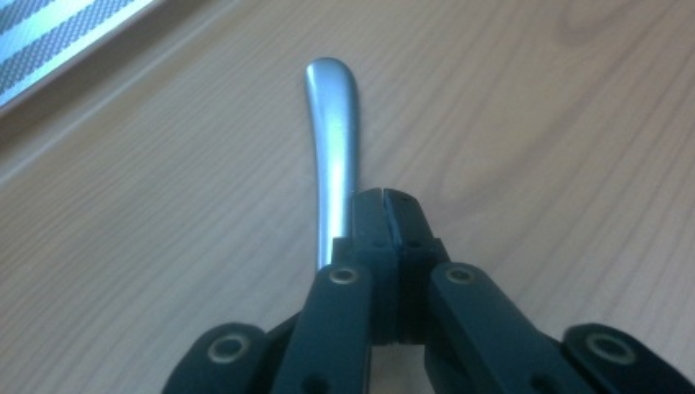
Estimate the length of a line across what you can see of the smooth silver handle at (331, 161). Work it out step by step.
Real size ≈ 1.4 cm
Edge pixels: (317, 163), (358, 160)
Size in pixels = sqrt((358 - 317)^2 + (163 - 160)^2) = 41 px
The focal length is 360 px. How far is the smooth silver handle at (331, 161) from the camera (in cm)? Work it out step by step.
Distance from the camera = focal length * real size / size in pixels = 360 * 1.4 / 41 = 12.3 cm
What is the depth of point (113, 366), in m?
0.098
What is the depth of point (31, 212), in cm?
11.0
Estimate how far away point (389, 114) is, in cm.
13.0
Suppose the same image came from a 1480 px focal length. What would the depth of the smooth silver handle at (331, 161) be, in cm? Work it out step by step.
Distance from the camera = focal length * real size / size in pixels = 1480 * 1.4 / 41 = 50.5 cm
